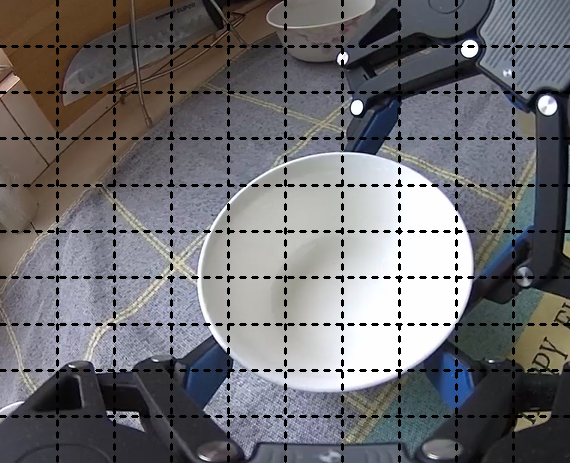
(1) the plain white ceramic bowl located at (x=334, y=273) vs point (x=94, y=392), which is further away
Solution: the plain white ceramic bowl located at (x=334, y=273)
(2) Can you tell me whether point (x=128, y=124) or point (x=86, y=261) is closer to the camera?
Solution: point (x=86, y=261)
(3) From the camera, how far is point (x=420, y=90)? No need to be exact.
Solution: 16 centimeters
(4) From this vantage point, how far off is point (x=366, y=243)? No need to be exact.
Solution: 18 centimeters
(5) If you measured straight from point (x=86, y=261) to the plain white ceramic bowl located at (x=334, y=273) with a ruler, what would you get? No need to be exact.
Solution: 20 centimeters
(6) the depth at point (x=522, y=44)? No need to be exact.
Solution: 11 centimeters
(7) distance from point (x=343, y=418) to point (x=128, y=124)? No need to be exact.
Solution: 36 centimeters
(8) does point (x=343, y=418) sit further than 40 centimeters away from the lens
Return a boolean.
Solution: false
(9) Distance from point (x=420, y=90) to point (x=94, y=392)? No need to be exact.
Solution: 17 centimeters
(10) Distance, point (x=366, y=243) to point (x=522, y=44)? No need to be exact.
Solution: 11 centimeters
